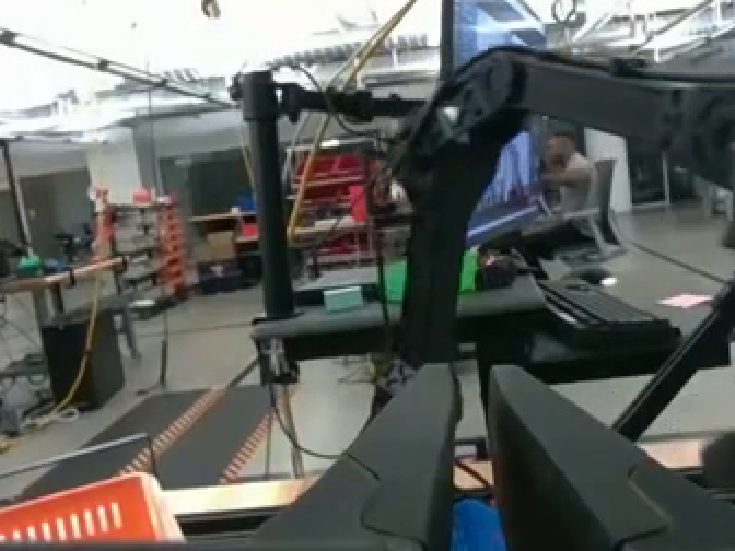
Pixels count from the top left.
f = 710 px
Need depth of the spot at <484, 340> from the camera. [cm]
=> Roughly 107.7 cm
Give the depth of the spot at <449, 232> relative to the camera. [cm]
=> Roughly 58.2 cm
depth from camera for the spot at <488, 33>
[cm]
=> Roughly 104.4 cm
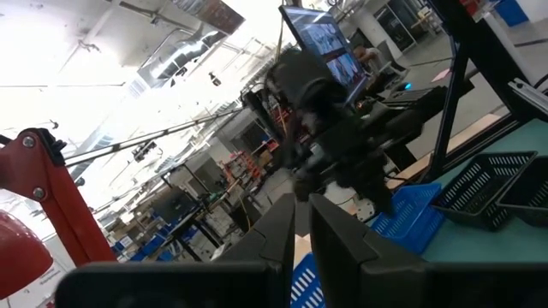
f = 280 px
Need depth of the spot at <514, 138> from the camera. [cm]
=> Roughly 58.0 cm
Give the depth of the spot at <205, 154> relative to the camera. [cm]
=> Roughly 490.9 cm
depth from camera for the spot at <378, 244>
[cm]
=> Roughly 6.5 cm
